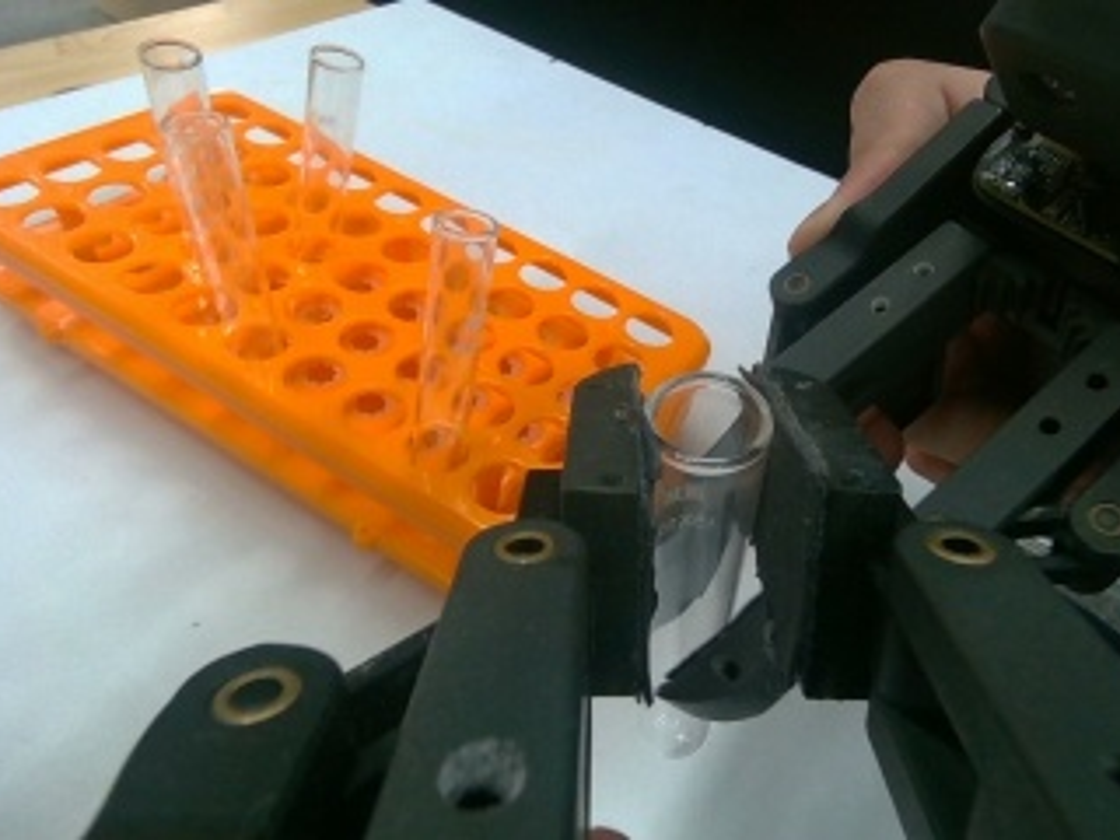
(1) What depth would a depth sensor at the camera report for the tube at (463, 229)? Round it.
Solution: approx. 17cm
(2) Is the tube at (463, 229) more than 3cm wide, edge to edge? (yes/no)
Solution: no
